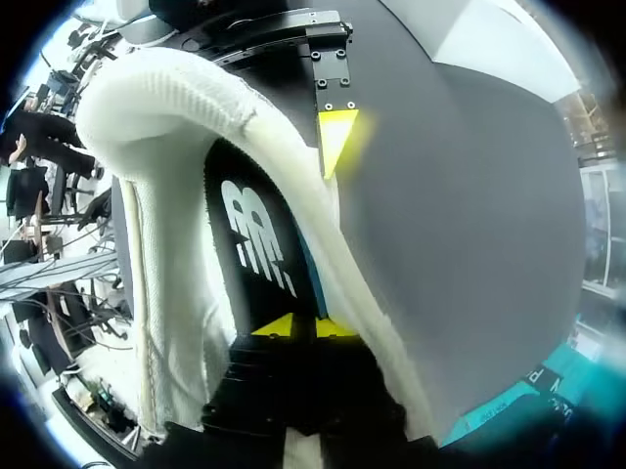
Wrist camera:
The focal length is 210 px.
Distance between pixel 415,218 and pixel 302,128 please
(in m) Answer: 0.096 m
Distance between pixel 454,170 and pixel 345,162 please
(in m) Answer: 0.082 m
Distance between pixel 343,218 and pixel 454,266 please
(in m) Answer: 0.090 m
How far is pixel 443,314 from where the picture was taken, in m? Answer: 0.123 m
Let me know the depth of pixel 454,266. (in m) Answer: 0.120 m
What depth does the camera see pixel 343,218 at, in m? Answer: 0.127 m
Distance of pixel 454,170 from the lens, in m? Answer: 0.115 m
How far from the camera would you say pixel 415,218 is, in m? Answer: 0.122 m
